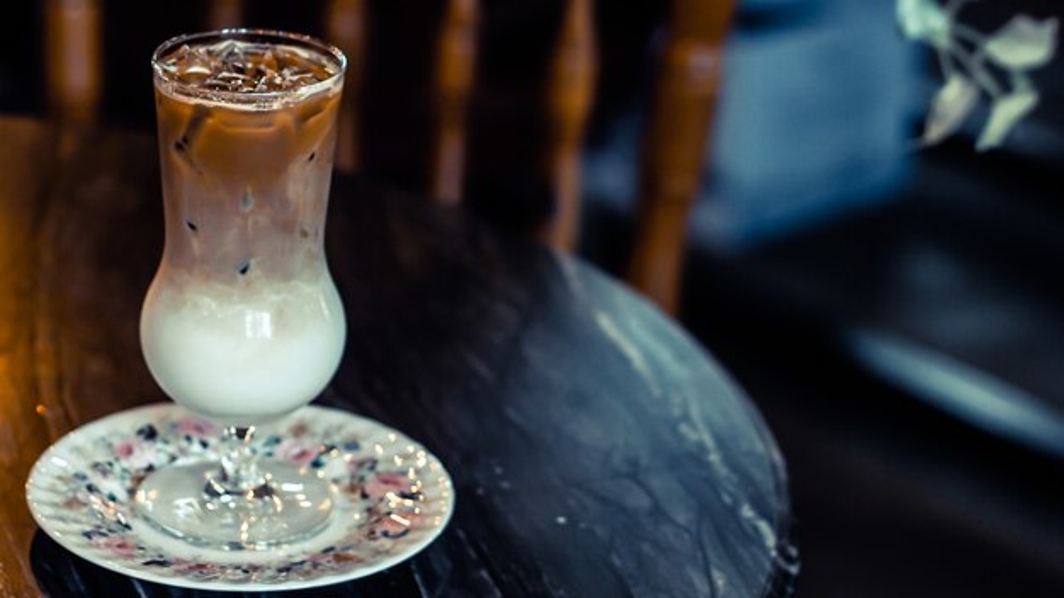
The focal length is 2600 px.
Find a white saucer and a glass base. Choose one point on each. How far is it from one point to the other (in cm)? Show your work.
White saucer: pixel (308, 439), depth ≈ 100.1 cm
Glass base: pixel (235, 510), depth ≈ 94.0 cm
Gap in the image plane ≈ 3.1 cm
Depth gap = 100.1 - 94.0 = 6.1 cm
Distance = √(gap in the image plane² + depth gap²) = √(3.1² + 6.1²) = 6.8 cm
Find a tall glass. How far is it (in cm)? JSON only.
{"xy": [242, 276], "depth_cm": 92.8}
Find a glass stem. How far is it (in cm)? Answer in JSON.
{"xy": [240, 462], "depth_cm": 95.7}
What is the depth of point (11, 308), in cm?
107.6
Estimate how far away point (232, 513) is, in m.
0.938
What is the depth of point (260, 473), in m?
0.966
